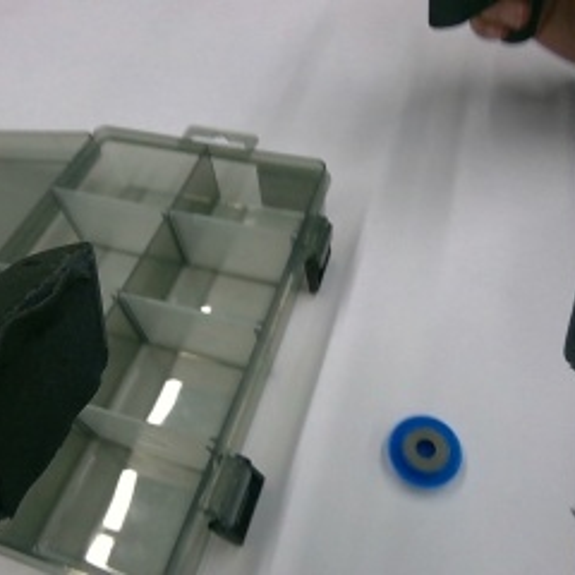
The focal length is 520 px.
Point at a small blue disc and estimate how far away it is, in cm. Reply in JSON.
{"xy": [422, 449], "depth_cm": 21.1}
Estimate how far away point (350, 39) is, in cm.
40.6
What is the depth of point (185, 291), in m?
0.268
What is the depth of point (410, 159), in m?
0.320
